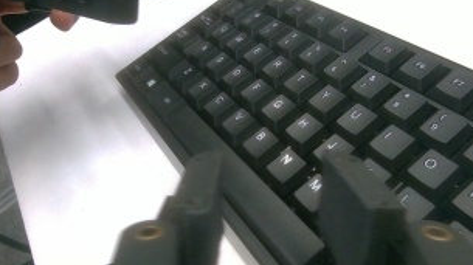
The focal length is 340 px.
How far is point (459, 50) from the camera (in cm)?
18.4
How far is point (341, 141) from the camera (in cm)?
14.6
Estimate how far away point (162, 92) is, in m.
0.206
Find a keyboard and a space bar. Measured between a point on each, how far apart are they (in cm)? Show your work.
Keyboard: pixel (275, 82), depth ≈ 18.2 cm
Space bar: pixel (289, 239), depth ≈ 13.1 cm
Gap across the image ≈ 7.1 cm
Depth gap = 18.2 − 13.1 = 5.1 cm
Straight-line distance = √(gap across the image² + depth gap²) = √(7.1² + 5.1²) = 8.7 cm
